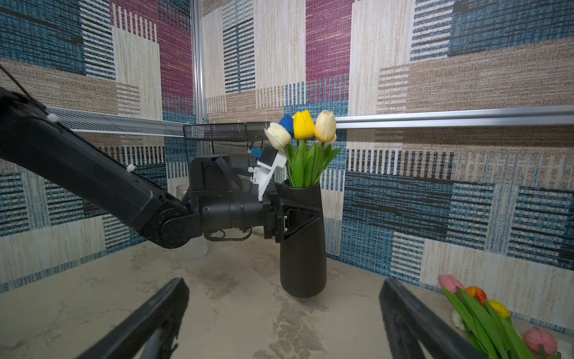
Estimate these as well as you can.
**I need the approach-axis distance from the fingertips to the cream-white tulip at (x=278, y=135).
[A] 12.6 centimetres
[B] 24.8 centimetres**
[B] 24.8 centimetres

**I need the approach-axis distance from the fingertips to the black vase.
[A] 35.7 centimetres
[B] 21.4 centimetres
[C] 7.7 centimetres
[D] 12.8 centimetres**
[B] 21.4 centimetres

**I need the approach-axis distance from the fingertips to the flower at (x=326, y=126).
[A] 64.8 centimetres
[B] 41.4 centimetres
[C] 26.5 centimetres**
[C] 26.5 centimetres

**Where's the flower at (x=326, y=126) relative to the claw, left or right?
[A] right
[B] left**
[A] right

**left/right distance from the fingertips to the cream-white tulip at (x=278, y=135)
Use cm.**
Left: 0.5 centimetres

